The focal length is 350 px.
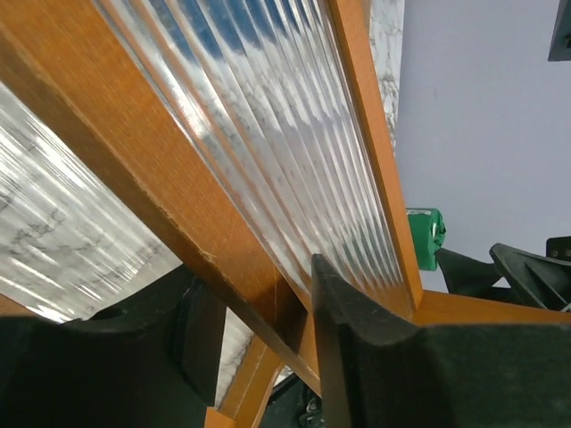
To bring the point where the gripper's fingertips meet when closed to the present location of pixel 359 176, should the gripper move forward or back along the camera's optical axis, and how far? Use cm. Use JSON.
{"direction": "forward", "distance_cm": 4.3}

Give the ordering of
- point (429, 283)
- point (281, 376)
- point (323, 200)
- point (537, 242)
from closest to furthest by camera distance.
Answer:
point (323, 200), point (281, 376), point (537, 242), point (429, 283)

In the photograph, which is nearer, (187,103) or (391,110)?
(187,103)

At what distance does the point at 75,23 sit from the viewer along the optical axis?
65mm

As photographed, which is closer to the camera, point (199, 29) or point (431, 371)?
point (431, 371)

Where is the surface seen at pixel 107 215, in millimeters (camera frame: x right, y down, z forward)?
(-119, -2, 229)

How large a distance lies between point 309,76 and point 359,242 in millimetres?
104

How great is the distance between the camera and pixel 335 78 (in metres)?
0.16

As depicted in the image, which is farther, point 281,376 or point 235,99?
point 281,376

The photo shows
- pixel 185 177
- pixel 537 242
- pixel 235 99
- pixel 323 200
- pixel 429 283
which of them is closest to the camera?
pixel 185 177

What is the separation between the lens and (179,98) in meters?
0.10

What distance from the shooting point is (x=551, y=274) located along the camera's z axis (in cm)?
33.7

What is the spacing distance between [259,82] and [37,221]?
6.23 inches

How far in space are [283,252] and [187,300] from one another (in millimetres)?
58

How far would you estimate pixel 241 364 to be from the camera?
0.36 m

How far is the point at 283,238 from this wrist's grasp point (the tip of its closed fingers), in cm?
1.3

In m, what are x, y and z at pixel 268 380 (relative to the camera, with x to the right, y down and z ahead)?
(-0.019, 0.160, 0.344)

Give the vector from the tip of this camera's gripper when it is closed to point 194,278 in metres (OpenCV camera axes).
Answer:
(-0.022, -0.001, -0.044)

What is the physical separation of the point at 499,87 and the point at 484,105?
41 mm

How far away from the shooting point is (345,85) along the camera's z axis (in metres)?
0.16

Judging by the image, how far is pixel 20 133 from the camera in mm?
184

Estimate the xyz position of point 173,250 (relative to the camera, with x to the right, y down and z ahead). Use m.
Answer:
(-0.030, 0.008, 0.092)

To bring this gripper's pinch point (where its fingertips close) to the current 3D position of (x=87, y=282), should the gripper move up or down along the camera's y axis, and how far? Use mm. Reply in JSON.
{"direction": "down", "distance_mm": 22}

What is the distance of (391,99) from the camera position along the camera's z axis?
0.72 m

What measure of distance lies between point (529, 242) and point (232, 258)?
0.75m

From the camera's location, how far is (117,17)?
8.1 cm

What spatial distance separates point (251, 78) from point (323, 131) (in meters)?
0.05
